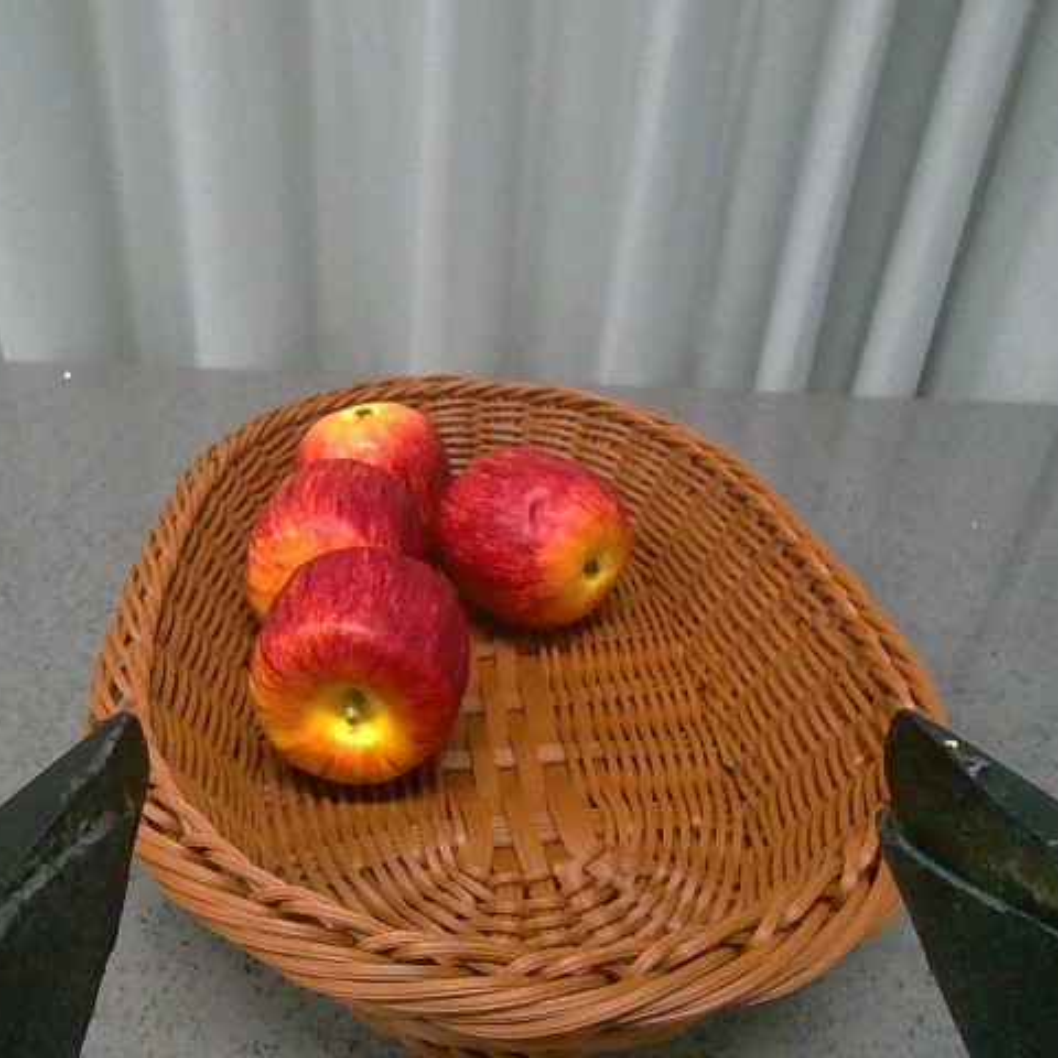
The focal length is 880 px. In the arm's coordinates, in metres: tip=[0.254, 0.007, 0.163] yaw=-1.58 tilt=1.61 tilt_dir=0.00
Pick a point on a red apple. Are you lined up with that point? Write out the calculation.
Red apple: pixel (331, 505)
Where the gripper would land, going straight down: below the image
Error right in the image ≈ -0.038 m
Error up in the image ≈ 0.199 m
Image right, in the arm's axes = (cos(yaw), sin(yaw)) = (cos(-1.58), sin(-1.58)) = (-0.009, -1.000)
Image up, in the arm's axes = (-sin(yaw), cos(yaw)) = (1.000, -0.009)
Move = error right · image right + error up · image up = -0.038 · (-0.009, -1.000) + 0.199 · (1.000, -0.009) = (0.199, 0.036) m
Target = tip + move = (0.254, 0.007) + (0.199, 0.036) = (0.453, 0.043) m
Distance to move = √(0.199² + 0.036²) = 0.202 m
Lined up (within 0.02 m)? 0.202 ≥ 0.02, so no
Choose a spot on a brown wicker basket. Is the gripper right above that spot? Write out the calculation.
Brown wicker basket: pixel (631, 854)
Where the gripper would land, going straight down: below the image
Error right in the image ≈ 0.057 m
Error up in the image ≈ 0.105 m
Image right, in the arm's axes = (cos(yaw), sin(yaw)) = (cos(-1.58), sin(-1.58)) = (-0.009, -1.000)
Image up, in the arm's axes = (-sin(yaw), cos(yaw)) = (1.000, -0.009)
Move = error right · image right + error up · image up = 0.057 · (-0.009, -1.000) + 0.105 · (1.000, -0.009) = (0.104, -0.058) m
Target = tip + move = (0.254, 0.007) + (0.104, -0.058) = (0.358, -0.051) m
Distance to move = √(0.104² + (-0.058)²) = 0.119 m
Lined up (within 0.02 m)? 0.119 ≥ 0.02, so no
